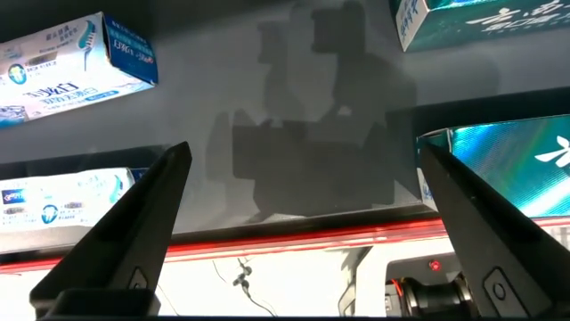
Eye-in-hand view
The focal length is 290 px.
From the camera, how far is the spot at x=385, y=146, in mm? Just the number. 176
Depth comparison between the spot at x=533, y=17 and the spot at x=139, y=266: which is farther? spot at x=533, y=17
need distance the spot at x=529, y=192 to the spot at x=139, y=266
I need it in mm. Just the number. 154
what's the real distance the spot at x=335, y=63 to the spot at x=533, y=17
I need it in mm. Just the number. 98
